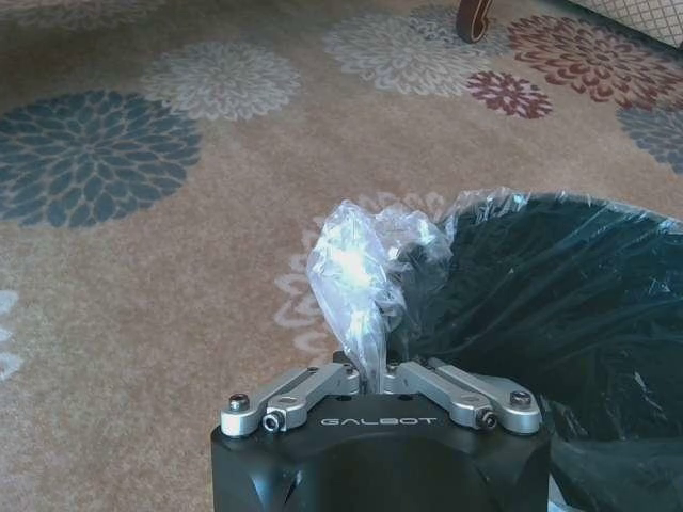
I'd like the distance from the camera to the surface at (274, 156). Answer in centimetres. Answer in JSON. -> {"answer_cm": 77.4}
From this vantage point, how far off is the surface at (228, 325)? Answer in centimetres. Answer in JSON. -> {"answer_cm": 55.1}
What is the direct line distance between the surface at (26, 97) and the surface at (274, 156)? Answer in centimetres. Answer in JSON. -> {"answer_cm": 49.2}
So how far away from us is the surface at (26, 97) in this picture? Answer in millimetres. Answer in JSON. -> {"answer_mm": 793}
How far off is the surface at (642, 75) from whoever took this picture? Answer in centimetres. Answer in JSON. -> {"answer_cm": 120.5}
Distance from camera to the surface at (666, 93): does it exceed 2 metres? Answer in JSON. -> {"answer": false}
